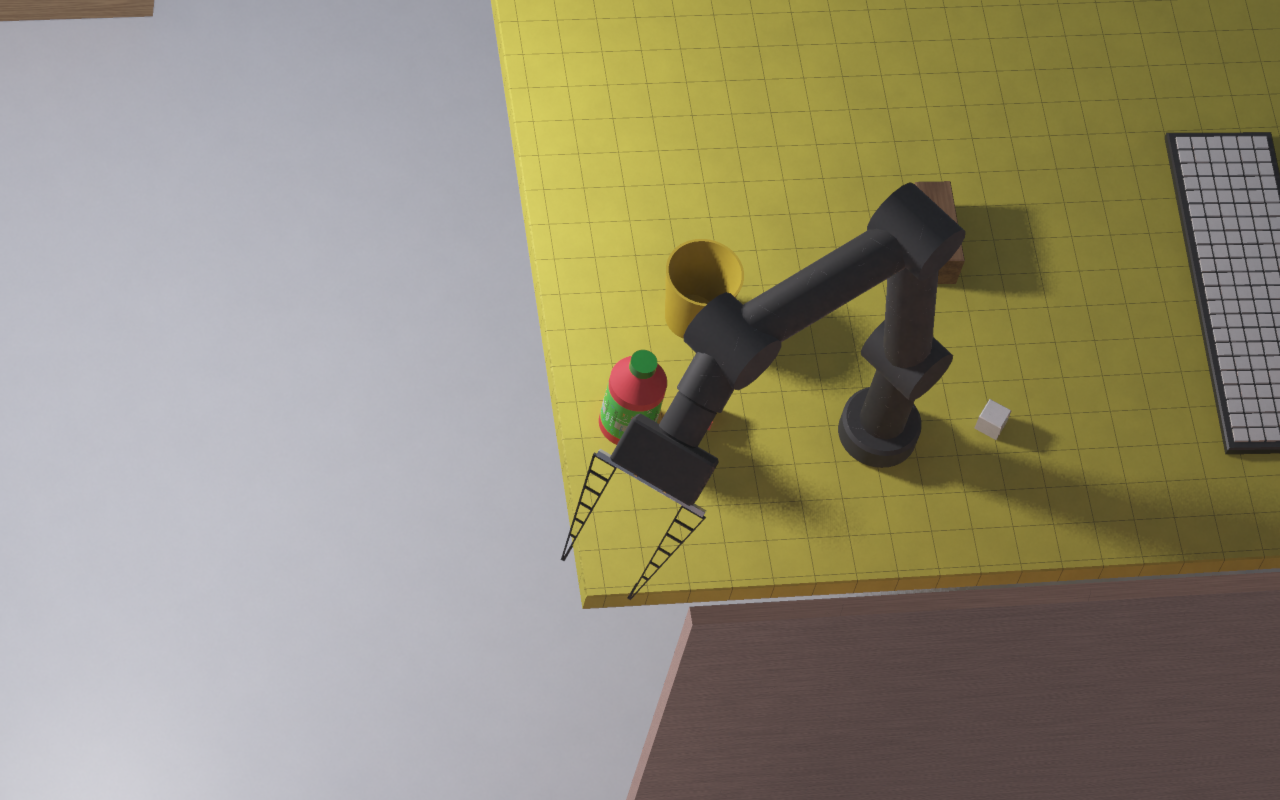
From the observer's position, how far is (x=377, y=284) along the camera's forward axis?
5832 mm

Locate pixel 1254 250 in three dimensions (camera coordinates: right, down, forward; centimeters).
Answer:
(71.9, -17.5, 521.5)

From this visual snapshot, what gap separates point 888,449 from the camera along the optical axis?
4983 millimetres

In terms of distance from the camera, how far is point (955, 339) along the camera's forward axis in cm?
511.2

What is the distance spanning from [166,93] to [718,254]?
1185 millimetres

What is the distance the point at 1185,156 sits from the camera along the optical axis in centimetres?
527.0

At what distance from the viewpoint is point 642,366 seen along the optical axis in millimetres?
4875

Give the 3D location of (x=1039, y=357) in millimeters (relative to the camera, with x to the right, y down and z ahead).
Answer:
(459, -49, 5117)

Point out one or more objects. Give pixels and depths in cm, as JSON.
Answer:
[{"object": "block", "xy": [992, 419], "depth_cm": 503.1}, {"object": "bottle", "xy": [632, 393], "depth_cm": 489.2}]

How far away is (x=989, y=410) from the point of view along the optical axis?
503.7cm

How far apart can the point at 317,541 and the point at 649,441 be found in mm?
1152

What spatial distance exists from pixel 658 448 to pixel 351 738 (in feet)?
3.511

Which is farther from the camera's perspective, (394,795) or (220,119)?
(220,119)

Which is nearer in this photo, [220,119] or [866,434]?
[866,434]

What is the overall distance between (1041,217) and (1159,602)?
943 mm

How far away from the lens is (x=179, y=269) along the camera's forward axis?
580.0 centimetres

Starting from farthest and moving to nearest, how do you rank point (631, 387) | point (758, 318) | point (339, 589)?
point (339, 589)
point (631, 387)
point (758, 318)

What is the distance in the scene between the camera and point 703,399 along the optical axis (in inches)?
179.27
